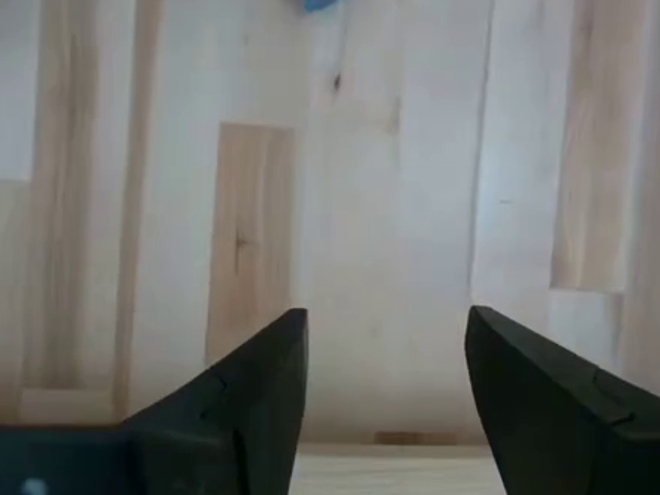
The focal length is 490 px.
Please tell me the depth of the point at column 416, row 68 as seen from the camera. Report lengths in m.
0.246 metres
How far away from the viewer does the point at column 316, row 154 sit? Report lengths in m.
0.244 metres
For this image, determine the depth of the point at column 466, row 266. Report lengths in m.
0.251 metres
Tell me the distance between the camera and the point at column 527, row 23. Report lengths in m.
0.249 metres
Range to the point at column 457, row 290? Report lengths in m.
0.251 metres
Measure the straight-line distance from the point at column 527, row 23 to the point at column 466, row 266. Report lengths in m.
0.131 metres
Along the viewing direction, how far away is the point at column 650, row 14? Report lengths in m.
0.253 metres
